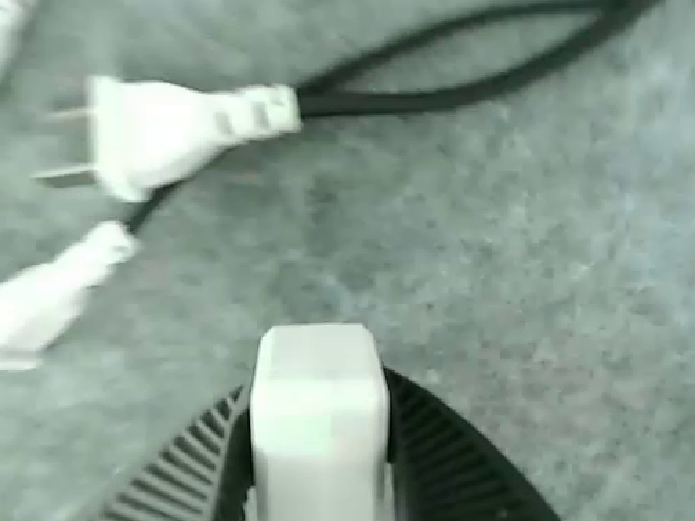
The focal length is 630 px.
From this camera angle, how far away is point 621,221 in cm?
14.6

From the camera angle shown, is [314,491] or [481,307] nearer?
[314,491]

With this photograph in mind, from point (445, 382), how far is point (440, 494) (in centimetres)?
6.8

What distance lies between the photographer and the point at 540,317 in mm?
153

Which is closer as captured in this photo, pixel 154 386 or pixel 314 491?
pixel 314 491

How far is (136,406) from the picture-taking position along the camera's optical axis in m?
0.158

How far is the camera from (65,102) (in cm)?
13.5

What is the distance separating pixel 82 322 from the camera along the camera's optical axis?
150mm

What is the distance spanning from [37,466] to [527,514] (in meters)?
0.131

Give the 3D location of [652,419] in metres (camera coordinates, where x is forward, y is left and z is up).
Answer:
(0.162, -0.078, -0.041)

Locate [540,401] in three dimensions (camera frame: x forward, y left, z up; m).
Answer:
(0.160, -0.049, -0.036)

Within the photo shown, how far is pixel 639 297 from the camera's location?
152mm

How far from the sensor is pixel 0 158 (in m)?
0.137

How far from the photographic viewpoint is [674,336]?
15.5cm

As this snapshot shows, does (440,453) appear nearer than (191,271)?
Yes

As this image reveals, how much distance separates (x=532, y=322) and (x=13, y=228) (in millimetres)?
124

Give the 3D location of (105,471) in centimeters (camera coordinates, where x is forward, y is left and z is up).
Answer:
(16.2, 6.3, -5.5)

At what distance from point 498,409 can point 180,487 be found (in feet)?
0.307

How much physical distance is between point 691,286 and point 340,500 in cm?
10.0

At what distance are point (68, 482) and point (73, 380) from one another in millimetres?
30

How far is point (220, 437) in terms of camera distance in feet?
0.341
